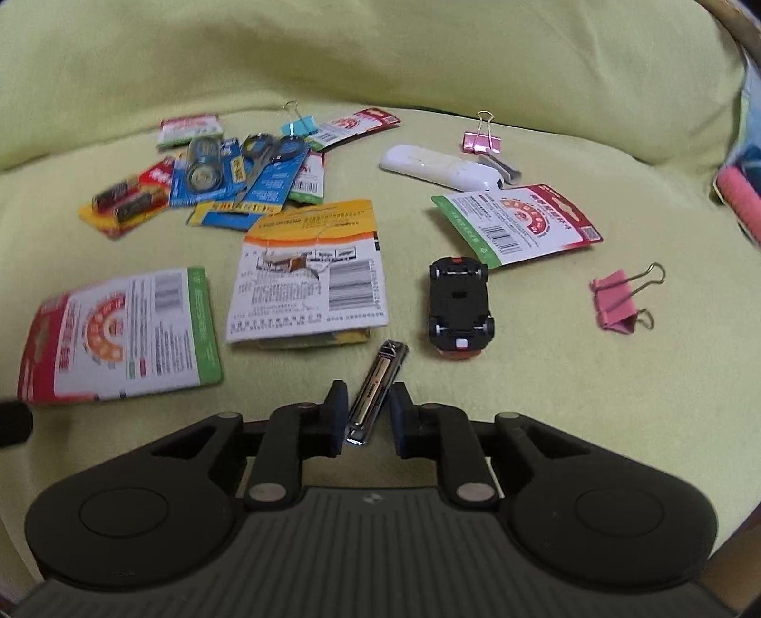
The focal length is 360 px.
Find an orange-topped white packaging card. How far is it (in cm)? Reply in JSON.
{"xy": [309, 276], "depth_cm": 17.9}
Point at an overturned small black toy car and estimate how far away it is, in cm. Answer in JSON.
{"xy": [459, 304], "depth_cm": 17.9}
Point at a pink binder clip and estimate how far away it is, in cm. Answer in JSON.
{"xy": [619, 300], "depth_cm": 19.8}
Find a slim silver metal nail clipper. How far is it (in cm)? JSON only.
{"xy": [377, 392], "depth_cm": 14.6}
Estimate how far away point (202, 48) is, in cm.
35.1
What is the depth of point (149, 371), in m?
0.140
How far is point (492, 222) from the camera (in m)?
0.236
